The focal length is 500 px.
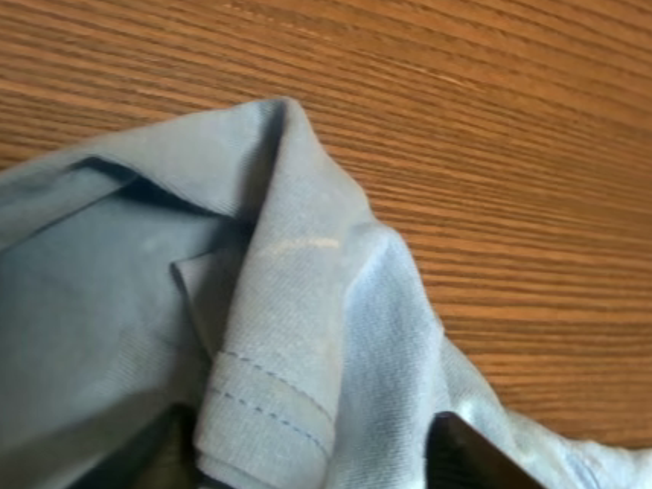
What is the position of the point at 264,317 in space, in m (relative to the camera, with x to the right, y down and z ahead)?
(-0.012, 0.014, 0.094)

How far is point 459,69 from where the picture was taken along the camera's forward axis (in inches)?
6.71

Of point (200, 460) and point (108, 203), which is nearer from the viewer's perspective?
point (200, 460)

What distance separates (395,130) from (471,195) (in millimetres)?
34

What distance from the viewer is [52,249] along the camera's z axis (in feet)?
0.335

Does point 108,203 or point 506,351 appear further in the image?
point 506,351

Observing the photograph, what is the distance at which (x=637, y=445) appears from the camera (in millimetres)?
183

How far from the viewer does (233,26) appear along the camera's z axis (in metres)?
0.134

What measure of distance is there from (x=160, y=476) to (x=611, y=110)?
218 millimetres

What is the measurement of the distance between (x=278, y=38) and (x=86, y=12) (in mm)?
49

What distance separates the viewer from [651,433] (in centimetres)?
18.8

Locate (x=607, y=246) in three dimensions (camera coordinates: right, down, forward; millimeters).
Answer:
(109, 1, 193)

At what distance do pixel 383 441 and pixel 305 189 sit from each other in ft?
0.203

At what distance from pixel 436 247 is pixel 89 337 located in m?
0.100

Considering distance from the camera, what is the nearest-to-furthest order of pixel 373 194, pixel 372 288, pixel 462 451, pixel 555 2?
pixel 462 451 → pixel 372 288 → pixel 373 194 → pixel 555 2

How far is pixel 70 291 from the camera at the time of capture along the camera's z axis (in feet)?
0.336

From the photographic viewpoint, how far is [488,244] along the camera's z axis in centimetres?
16.4

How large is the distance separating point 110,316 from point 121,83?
5.5 centimetres

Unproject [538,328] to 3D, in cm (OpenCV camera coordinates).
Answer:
(7.2, 2.9, 16.9)

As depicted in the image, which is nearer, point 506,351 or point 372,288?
point 372,288

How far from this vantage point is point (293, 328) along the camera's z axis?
0.316ft

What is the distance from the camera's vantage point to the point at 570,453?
15.4cm

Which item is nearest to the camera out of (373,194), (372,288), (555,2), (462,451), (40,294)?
(462,451)
